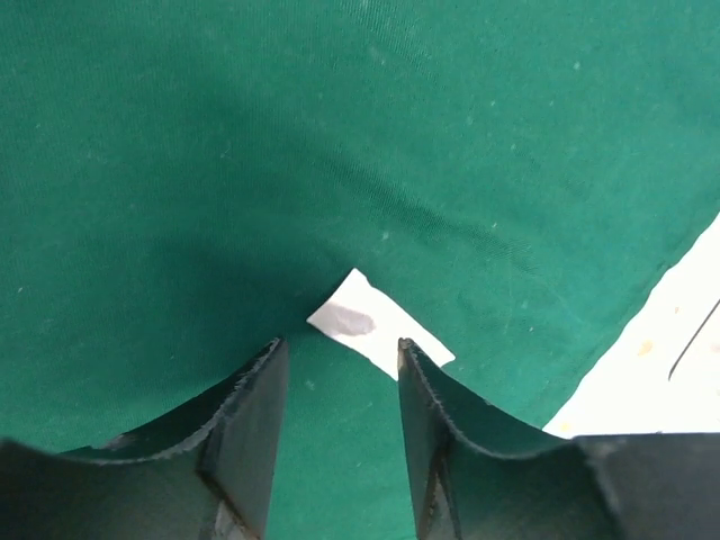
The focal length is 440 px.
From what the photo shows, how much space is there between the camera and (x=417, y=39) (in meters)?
0.12

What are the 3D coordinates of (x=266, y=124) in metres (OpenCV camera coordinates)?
(-0.026, -0.038, 0.112)

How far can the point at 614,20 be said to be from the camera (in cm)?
13.9

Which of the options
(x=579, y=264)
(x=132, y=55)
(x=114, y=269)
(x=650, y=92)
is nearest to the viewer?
(x=132, y=55)

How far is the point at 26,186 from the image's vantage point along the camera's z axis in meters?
0.10

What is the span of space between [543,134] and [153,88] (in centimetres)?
12.1

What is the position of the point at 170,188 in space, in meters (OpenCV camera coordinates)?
(-0.050, -0.022, 0.111)

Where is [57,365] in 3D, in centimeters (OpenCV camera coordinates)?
(-8.6, 2.5, 12.1)

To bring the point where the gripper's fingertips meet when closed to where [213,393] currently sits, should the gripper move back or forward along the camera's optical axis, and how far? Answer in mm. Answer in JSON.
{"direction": "back", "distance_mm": 51}

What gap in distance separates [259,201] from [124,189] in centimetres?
3.3

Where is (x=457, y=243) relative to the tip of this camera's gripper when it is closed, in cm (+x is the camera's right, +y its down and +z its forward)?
(4.1, -3.5, 1.0)

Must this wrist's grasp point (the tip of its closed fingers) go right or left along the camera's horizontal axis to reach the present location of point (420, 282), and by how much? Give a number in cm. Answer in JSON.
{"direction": "right", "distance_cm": 2.7}

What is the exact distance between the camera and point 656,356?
281 mm

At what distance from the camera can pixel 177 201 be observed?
11.3 centimetres

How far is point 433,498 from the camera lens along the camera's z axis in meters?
0.08

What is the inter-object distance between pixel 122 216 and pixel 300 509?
6.07 inches

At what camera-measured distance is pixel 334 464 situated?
0.19m

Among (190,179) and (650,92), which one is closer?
(190,179)

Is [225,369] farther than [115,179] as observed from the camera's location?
Yes

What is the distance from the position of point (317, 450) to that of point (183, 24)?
0.16m

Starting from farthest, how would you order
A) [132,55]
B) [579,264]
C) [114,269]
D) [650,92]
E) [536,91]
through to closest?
[579,264], [650,92], [536,91], [114,269], [132,55]

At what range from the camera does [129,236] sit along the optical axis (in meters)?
0.11

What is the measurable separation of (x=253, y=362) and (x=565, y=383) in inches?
7.41

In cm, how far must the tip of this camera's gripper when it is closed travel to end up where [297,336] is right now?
1.6

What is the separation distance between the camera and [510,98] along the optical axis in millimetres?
138

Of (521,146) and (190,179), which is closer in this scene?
(190,179)

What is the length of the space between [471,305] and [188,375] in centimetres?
10.9
